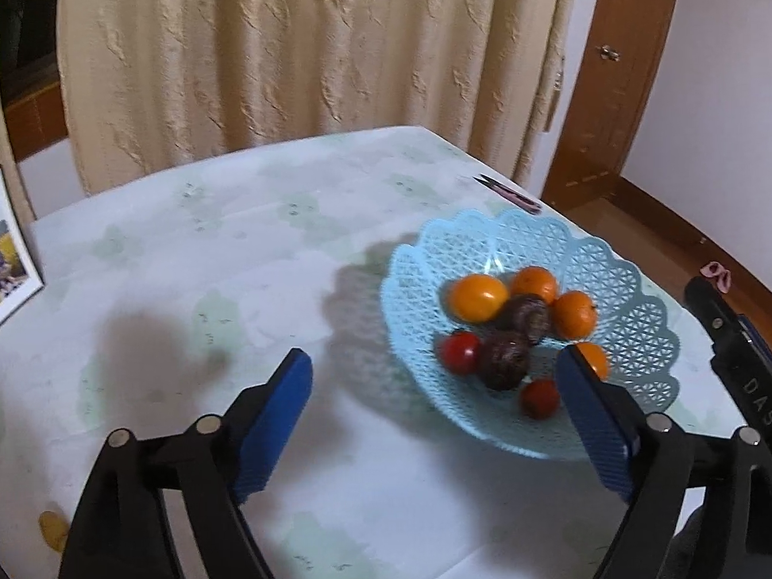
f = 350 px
On screen, is the scalloped light-blue lattice plastic basket at x=473, y=242 positioned down or up compared with the red tomato at x=458, y=351?
1) up 2) down
1
Does the red tomato at x=458, y=351 span more than 50 mm in width?
1) Yes 2) No
2
